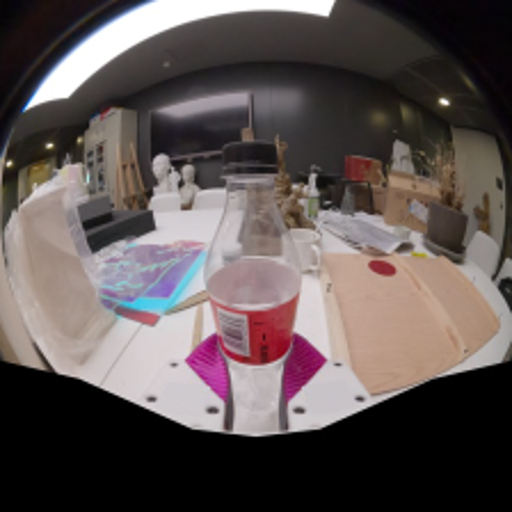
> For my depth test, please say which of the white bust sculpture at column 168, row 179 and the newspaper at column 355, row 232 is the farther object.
The white bust sculpture.
